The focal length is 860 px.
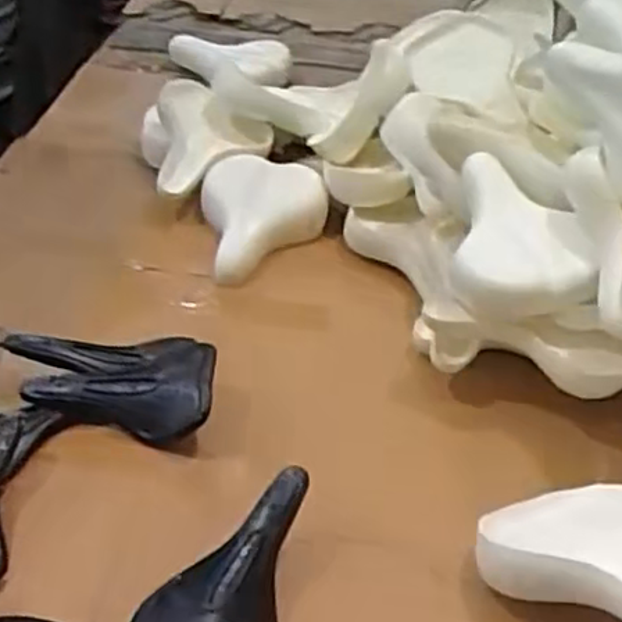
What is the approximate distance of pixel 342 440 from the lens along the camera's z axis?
3.354ft

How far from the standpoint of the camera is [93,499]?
2.993 feet

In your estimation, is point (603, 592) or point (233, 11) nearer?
point (603, 592)

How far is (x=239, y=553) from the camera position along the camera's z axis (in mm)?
810

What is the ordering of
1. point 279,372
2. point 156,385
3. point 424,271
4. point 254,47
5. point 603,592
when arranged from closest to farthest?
point 603,592 < point 156,385 < point 279,372 < point 424,271 < point 254,47

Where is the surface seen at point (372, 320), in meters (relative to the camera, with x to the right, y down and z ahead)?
(0.086, 0.012, 1.202)

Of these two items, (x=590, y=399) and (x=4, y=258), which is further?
(x=4, y=258)

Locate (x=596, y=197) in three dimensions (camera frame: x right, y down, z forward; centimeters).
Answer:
(34.1, -13.5, 103.1)

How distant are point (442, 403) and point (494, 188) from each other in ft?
0.926

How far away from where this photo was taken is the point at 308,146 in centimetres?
147.1

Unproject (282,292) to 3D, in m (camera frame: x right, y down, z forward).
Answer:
(-0.041, -0.027, 1.249)

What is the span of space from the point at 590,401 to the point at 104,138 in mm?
998

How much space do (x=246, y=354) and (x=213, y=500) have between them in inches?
10.48

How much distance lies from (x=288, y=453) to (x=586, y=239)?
42.9 cm

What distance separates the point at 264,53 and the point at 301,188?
0.565 meters

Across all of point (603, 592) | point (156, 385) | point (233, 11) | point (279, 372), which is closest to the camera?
point (603, 592)

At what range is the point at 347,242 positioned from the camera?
132.9cm

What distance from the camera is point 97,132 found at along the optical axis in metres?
1.612

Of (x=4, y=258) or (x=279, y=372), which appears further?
(x=4, y=258)

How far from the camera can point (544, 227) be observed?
3.440 feet

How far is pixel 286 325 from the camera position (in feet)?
3.939

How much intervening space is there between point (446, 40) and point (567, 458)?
78.2cm

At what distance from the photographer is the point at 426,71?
1.456 m
